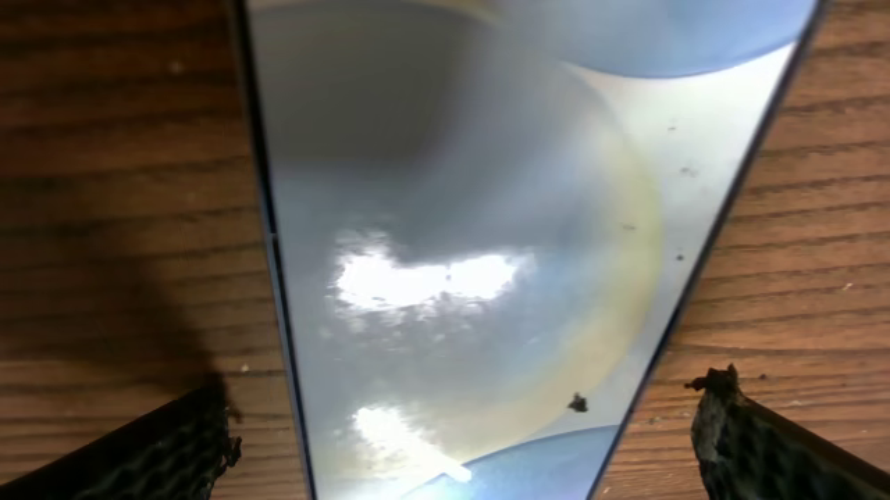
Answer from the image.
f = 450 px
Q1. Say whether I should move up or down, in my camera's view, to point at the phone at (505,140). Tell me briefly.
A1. Up, in the image.

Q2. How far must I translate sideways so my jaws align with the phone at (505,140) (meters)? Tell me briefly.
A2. Around 0.010 meters to the right.

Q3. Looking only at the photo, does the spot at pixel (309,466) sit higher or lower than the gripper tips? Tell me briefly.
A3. In the photo, the spot at pixel (309,466) appears lower than the gripper tips.

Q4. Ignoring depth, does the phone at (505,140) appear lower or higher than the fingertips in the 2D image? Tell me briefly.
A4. In the 2D image, the phone at (505,140) appears higher than the fingertips.

